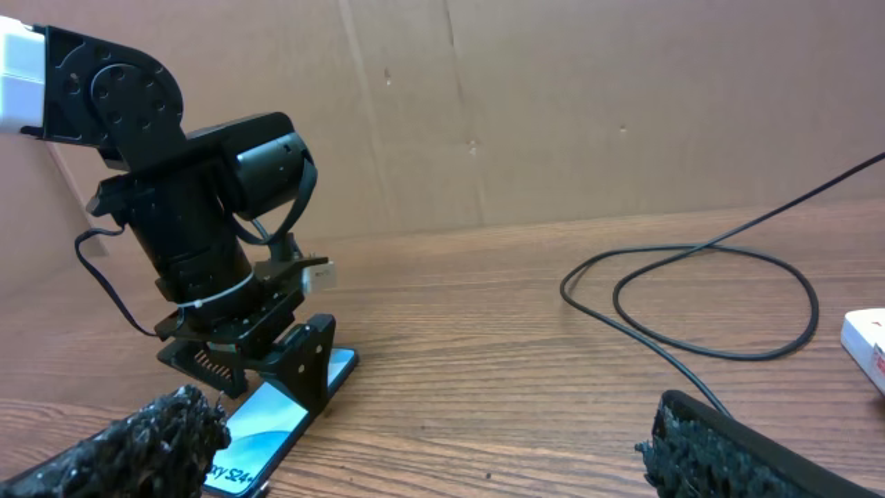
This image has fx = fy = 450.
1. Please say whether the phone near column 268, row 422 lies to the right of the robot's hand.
no
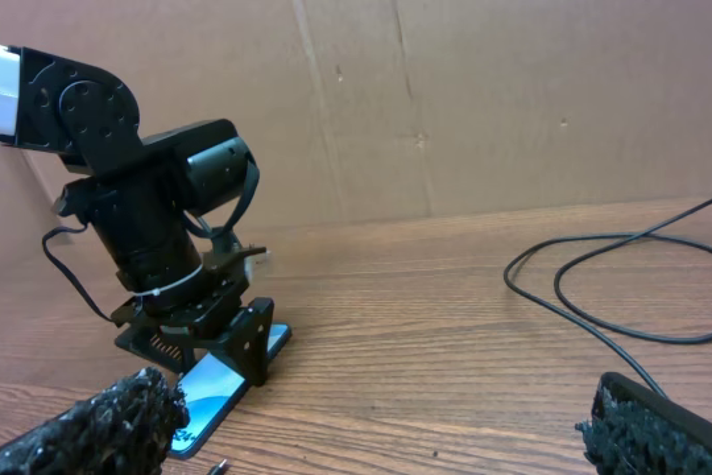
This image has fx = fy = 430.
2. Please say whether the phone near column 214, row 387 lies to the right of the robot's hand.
no
